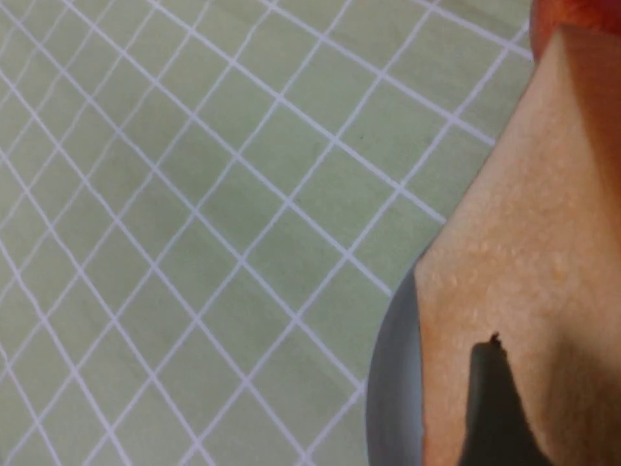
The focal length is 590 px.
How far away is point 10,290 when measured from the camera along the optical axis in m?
0.426

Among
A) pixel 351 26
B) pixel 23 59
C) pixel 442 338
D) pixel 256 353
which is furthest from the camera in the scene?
pixel 23 59

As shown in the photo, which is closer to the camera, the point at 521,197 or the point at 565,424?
the point at 565,424

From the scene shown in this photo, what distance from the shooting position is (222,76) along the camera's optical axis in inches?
14.30

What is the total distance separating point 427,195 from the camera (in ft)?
0.854

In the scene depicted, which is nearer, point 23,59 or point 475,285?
point 475,285

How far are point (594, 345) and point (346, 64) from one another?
23.3 cm

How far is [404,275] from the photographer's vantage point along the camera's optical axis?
25.6 centimetres

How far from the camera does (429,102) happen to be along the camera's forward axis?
0.272m

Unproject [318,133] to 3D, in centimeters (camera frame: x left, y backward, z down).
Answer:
(-0.4, -30.7, -5.2)

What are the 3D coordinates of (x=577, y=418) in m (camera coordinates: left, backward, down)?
(-0.052, -0.110, 0.036)

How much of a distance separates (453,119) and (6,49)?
17.22 inches

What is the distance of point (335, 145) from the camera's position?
29.9cm

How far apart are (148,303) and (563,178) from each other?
271 millimetres

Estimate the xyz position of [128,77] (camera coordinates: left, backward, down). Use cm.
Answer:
(12.4, -41.9, -10.6)

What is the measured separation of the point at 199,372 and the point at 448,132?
17.4cm

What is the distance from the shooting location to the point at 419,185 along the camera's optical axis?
26.4cm

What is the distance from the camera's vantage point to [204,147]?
1.164ft

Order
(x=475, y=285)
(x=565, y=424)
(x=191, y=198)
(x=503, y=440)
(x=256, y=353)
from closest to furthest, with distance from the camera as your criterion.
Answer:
1. (x=503, y=440)
2. (x=565, y=424)
3. (x=475, y=285)
4. (x=256, y=353)
5. (x=191, y=198)

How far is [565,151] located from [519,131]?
26mm

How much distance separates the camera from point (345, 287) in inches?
10.72

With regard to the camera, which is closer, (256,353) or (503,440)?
(503,440)

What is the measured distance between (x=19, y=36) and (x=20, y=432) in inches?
13.21
